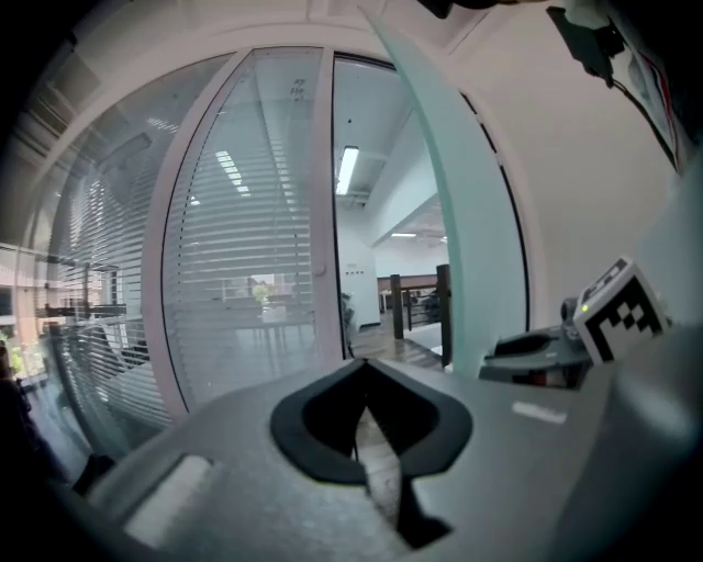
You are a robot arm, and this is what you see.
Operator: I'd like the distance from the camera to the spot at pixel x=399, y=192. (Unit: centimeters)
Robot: 235.6 cm
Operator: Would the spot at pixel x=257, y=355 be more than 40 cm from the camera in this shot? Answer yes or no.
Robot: No
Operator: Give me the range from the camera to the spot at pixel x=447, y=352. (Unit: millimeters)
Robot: 1589 mm
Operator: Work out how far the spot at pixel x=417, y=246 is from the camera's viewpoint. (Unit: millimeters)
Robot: 3994 mm
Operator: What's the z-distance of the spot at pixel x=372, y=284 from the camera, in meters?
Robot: 3.884 m
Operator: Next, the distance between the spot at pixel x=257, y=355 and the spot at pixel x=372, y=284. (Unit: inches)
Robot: 143.1 in
